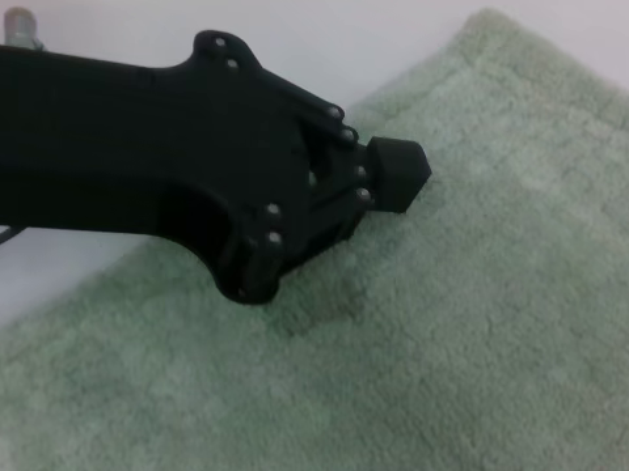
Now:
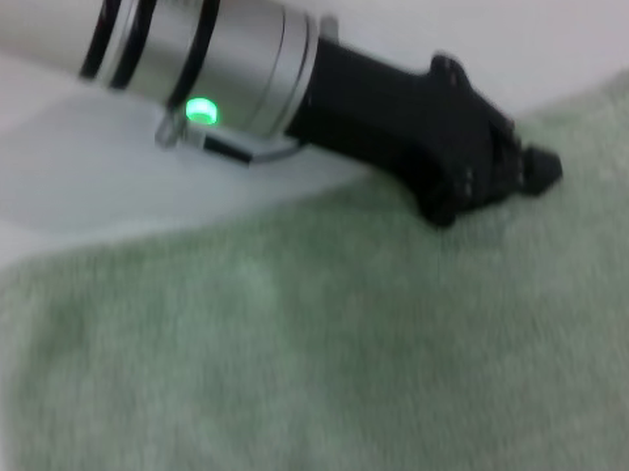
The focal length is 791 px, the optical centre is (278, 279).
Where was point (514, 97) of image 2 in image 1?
[337, 83]
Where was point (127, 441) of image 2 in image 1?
out of view
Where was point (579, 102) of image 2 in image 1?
[426, 72]
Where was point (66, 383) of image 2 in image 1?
out of view
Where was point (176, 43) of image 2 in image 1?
out of view
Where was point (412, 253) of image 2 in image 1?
[223, 355]
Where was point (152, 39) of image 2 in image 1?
out of view
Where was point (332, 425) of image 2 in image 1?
out of view
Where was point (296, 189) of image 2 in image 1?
[40, 290]
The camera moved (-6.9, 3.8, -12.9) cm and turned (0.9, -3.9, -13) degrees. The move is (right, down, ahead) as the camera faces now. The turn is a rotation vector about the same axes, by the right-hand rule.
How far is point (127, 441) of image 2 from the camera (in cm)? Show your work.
Match in image 1: out of view, so can't triangulate
Estimated depth ≈ 32.7 cm
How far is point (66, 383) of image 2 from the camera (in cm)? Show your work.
Match in image 1: out of view, so can't triangulate
Estimated depth ≈ 34.0 cm
